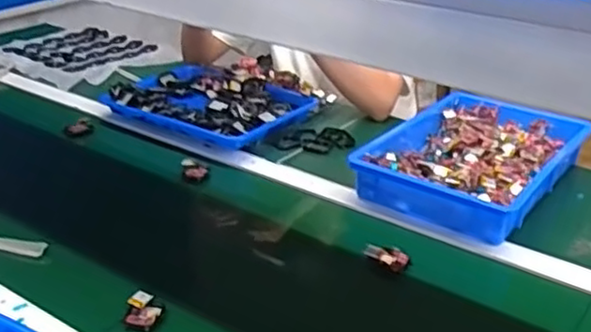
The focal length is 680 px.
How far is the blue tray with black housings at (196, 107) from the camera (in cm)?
123.4
